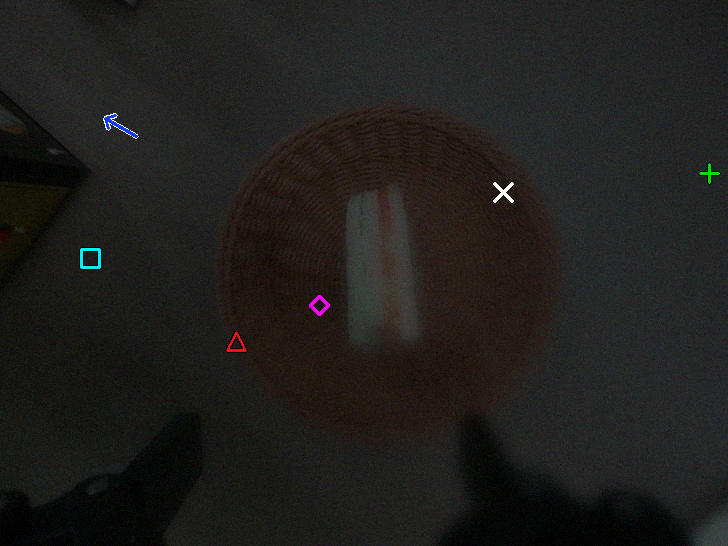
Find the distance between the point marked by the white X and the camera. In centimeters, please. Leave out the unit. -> 37.2
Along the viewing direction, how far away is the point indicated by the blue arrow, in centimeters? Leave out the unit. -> 42.8
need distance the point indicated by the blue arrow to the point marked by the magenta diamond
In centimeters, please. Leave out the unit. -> 27.7
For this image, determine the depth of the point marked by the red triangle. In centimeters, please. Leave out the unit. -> 39.3
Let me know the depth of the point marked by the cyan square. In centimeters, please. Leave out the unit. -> 44.9
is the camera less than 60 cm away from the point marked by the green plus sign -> yes
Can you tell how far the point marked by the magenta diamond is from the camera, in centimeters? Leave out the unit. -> 42.7
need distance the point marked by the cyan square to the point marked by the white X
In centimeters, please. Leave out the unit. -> 40.9
